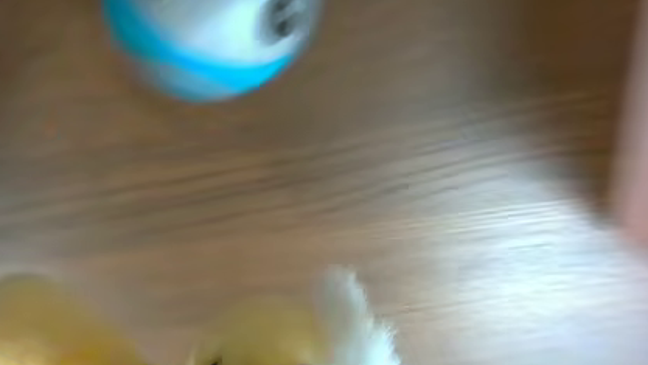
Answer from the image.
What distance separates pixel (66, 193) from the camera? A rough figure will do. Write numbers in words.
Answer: Nineteen centimetres
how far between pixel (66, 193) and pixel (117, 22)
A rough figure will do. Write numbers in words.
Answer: Nine centimetres
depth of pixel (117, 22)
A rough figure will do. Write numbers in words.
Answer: Thirteen centimetres
